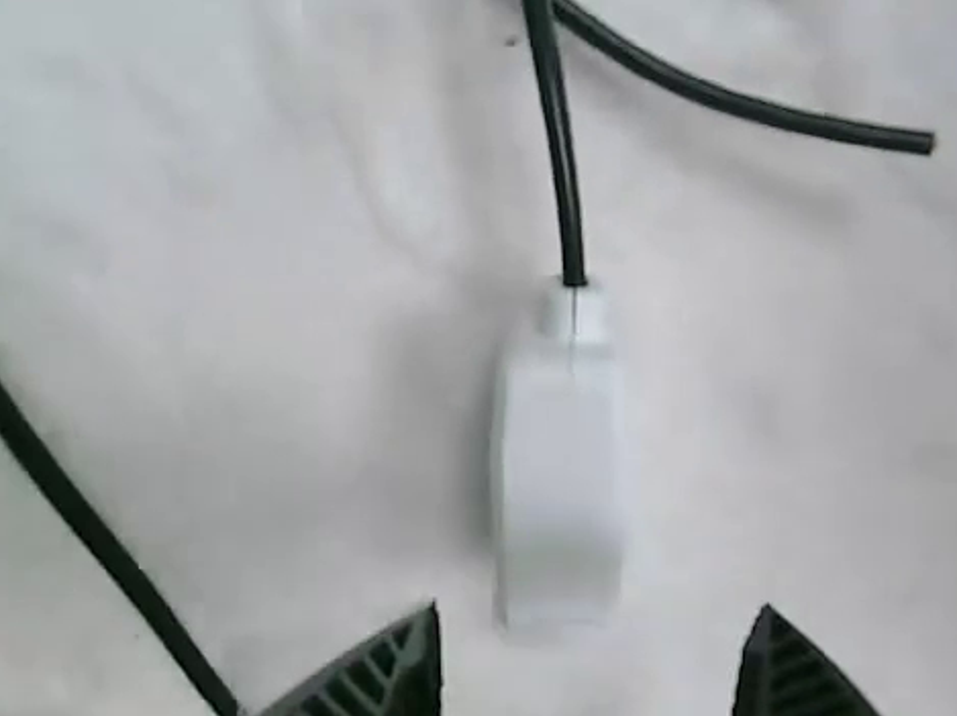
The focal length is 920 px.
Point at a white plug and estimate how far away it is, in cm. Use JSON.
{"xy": [560, 517], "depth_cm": 17.0}
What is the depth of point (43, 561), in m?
0.179
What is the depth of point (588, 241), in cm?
14.3
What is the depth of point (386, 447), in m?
0.165
